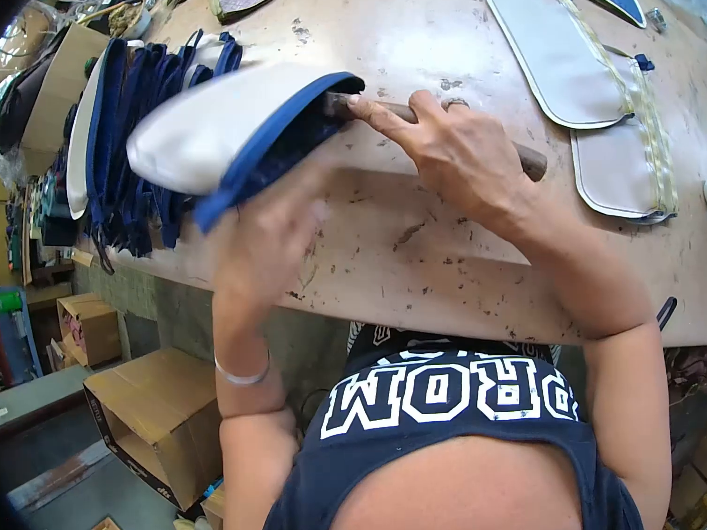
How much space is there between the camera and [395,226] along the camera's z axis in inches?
10.66

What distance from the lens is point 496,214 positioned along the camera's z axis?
0.174 meters

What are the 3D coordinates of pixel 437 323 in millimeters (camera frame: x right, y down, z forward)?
(82, 58, 270)

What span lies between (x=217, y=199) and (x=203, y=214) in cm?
1.4

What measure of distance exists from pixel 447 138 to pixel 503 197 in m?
0.054

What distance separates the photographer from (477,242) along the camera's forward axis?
25.3cm

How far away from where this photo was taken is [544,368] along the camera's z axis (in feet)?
0.659

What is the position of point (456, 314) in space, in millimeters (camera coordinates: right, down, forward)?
(100, 49, 265)

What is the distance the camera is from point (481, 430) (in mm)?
167

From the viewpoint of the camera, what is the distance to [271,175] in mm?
227

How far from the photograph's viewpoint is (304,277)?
298 mm

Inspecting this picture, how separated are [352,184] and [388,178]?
36mm

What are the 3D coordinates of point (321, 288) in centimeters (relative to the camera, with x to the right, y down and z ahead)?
(-3.3, 2.4, 29.6)

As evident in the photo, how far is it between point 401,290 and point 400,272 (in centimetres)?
1.8

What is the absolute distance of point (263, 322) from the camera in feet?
0.689

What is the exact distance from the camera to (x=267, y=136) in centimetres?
16.0
